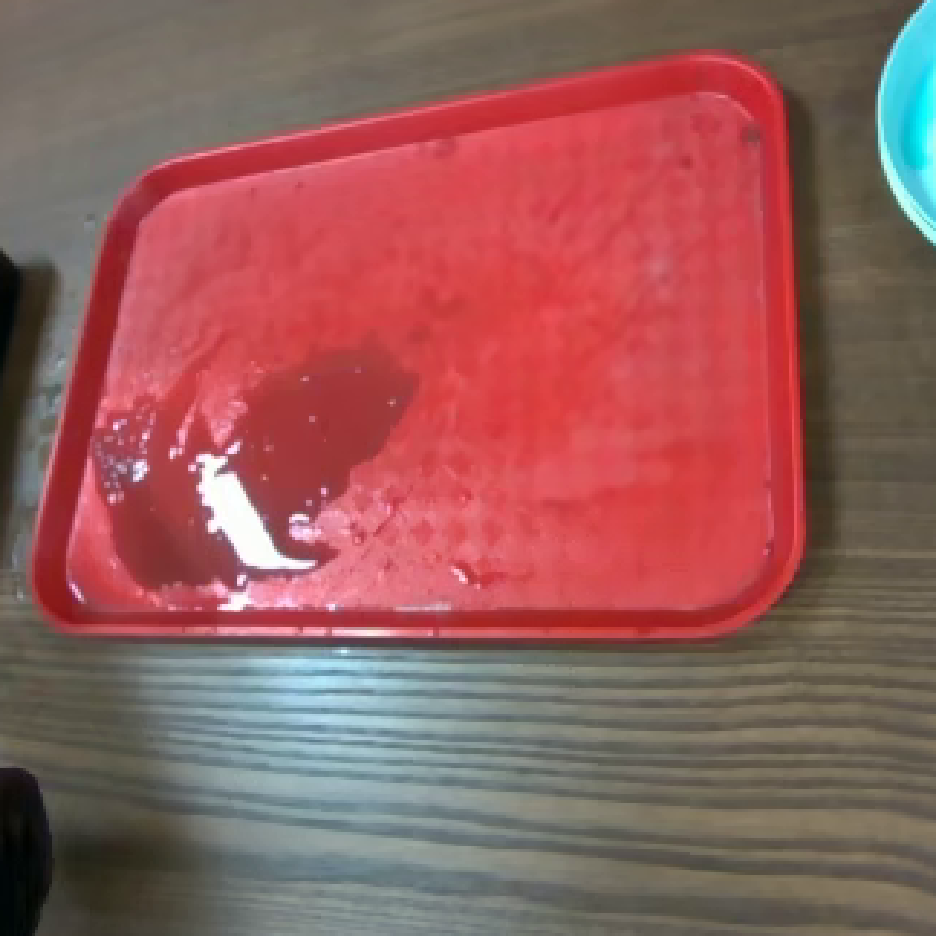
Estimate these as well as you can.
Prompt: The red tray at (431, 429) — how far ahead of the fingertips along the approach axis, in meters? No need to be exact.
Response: 0.36

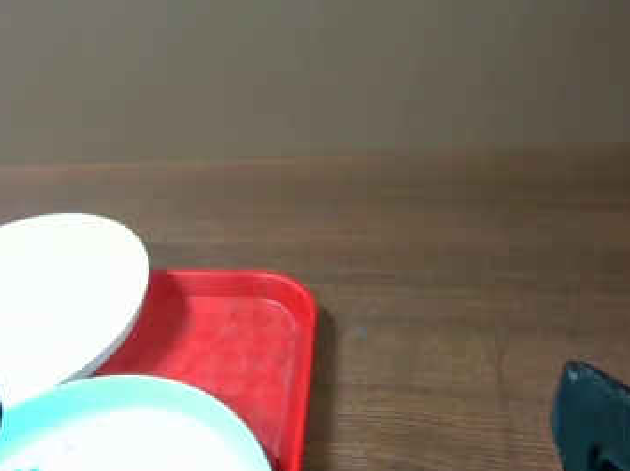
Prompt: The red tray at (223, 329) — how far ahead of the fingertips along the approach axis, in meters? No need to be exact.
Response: 0.23

